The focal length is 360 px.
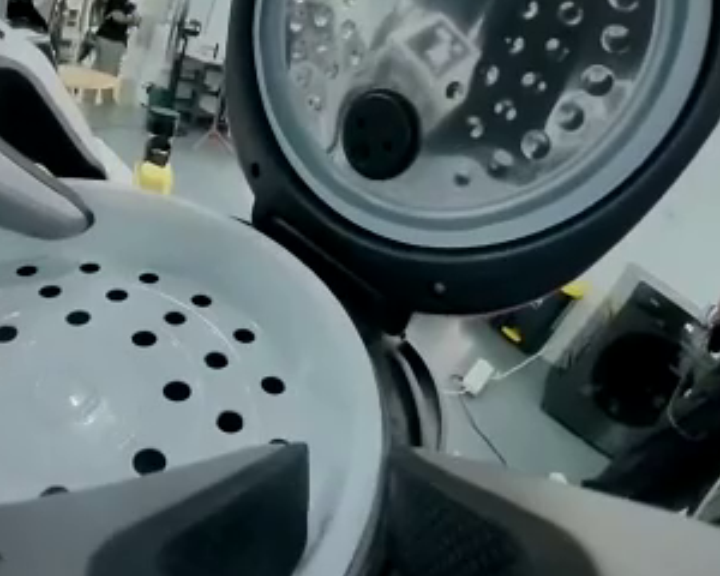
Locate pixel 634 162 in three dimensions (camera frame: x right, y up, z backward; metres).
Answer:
(0.100, 0.045, -0.110)

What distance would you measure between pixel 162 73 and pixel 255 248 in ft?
15.35

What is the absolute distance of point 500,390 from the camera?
1762 millimetres

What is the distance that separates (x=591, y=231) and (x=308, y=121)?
0.16m

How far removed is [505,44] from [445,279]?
0.11 metres

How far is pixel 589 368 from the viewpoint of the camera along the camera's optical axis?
1.61 m

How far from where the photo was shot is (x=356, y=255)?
0.19 meters

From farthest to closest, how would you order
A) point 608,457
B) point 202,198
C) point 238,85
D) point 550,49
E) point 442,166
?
point 202,198 → point 608,457 → point 238,85 → point 442,166 → point 550,49

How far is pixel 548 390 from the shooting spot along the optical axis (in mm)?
1839

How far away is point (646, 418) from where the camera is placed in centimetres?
147.1

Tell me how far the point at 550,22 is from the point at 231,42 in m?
0.19

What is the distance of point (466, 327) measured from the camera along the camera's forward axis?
2158 mm

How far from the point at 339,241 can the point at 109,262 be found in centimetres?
13.3

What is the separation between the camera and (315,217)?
0.652ft

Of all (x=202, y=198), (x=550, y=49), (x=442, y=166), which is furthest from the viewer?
(x=202, y=198)

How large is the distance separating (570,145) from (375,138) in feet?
0.30

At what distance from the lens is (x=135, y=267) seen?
18.8 centimetres

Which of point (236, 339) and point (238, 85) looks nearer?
point (236, 339)

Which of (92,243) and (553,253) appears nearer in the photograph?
(553,253)

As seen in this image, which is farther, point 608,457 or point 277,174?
point 608,457

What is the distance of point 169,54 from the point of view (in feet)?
11.03

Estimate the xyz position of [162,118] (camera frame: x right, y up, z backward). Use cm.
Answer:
(-21.2, 18.0, -33.8)

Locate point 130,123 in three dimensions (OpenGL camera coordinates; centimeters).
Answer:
(-231.0, 164.6, -309.5)
